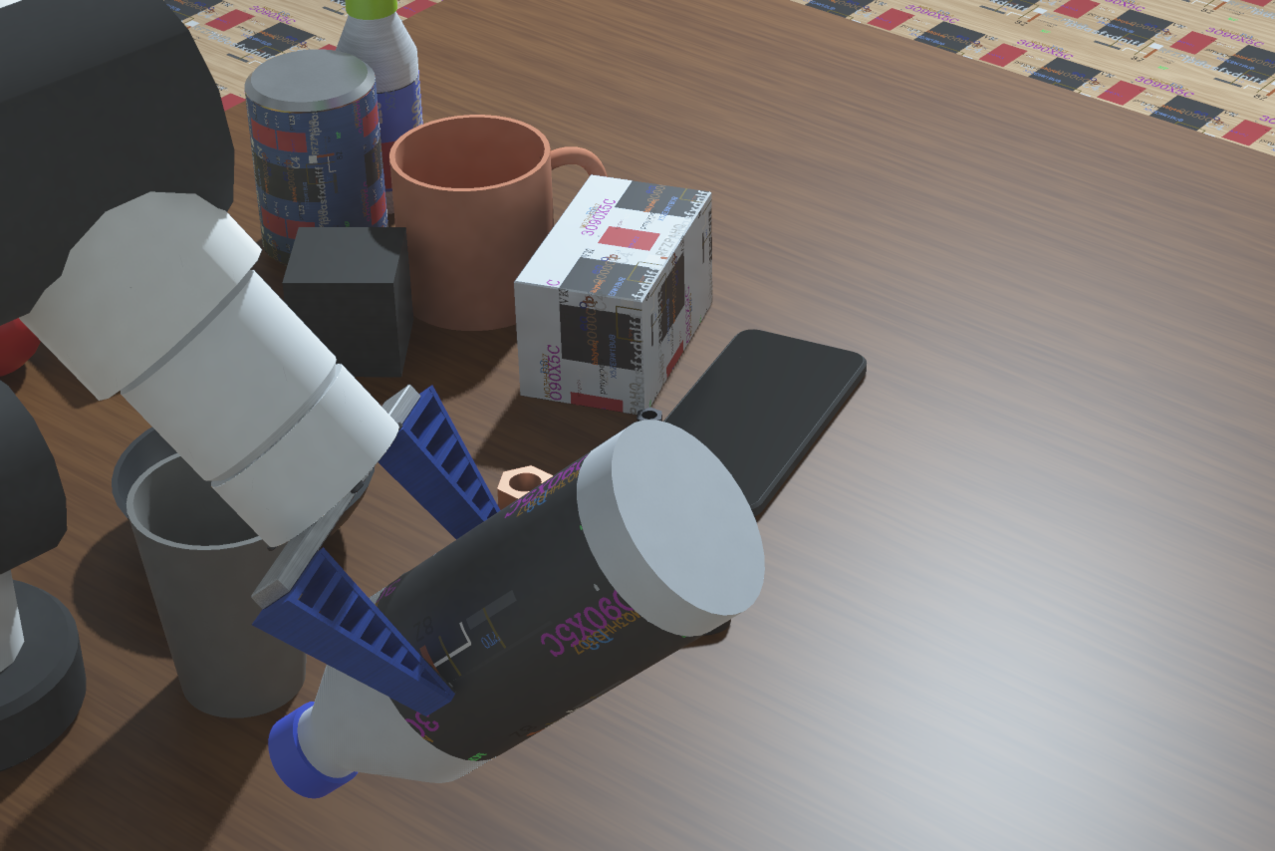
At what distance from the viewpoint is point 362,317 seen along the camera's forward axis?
4.840 feet

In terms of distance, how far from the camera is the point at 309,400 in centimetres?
83.7

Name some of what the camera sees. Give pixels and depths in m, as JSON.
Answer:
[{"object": "cube", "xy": [354, 294], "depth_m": 1.467}, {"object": "cup", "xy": [210, 593], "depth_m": 1.208}]

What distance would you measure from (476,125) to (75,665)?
1.461 feet

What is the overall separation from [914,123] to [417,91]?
1.053 ft

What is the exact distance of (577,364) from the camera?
57.19 inches

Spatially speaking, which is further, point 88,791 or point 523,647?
point 88,791

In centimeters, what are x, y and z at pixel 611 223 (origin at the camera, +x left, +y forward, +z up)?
(1.4, 148.4, 10.9)

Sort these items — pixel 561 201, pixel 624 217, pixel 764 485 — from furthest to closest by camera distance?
pixel 561 201 → pixel 624 217 → pixel 764 485

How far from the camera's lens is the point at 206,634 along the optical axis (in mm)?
1226

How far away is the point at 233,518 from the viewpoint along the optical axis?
127.4 centimetres

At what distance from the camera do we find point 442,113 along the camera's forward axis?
175.2 cm

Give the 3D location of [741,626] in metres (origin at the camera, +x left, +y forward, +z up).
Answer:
(-0.049, 1.307, -0.095)

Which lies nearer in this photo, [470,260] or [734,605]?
[734,605]

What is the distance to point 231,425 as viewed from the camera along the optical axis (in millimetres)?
830

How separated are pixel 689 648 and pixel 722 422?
179 mm

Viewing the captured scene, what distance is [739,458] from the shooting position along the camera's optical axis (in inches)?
55.45

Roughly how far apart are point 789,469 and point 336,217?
33.0 centimetres
